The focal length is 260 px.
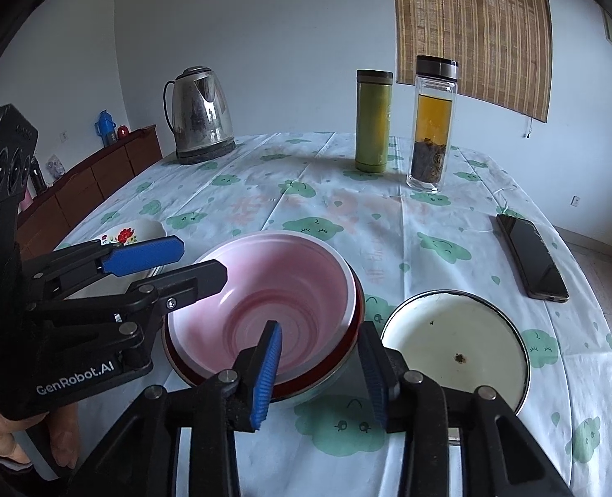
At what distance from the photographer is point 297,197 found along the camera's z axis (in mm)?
363

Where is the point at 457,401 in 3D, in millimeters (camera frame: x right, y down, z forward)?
(48, 49, 60)

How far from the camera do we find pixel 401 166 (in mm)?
454

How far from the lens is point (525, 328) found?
16.6cm

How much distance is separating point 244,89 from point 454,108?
176.6 cm

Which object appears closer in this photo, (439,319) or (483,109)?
(439,319)

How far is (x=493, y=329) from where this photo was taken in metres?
0.14

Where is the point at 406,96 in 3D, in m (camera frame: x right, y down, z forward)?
(0.649, -1.022, 1.370)

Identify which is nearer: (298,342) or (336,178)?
(298,342)

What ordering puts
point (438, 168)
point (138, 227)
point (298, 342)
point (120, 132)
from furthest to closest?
point (120, 132) → point (438, 168) → point (138, 227) → point (298, 342)

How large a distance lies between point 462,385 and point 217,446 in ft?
0.58

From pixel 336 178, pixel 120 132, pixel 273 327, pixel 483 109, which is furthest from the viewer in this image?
pixel 120 132

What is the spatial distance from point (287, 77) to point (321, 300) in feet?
5.88

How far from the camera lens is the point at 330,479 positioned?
10.6cm

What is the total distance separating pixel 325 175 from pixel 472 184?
278 millimetres

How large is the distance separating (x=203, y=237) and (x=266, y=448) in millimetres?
254

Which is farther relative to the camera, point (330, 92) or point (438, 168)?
point (330, 92)

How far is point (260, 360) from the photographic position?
0.09 m

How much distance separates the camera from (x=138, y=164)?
1884 millimetres

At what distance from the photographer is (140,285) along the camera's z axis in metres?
0.09

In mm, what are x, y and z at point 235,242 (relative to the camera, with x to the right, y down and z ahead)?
(-52, -5, 183)

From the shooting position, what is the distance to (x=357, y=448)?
121 mm

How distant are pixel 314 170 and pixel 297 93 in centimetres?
144.0
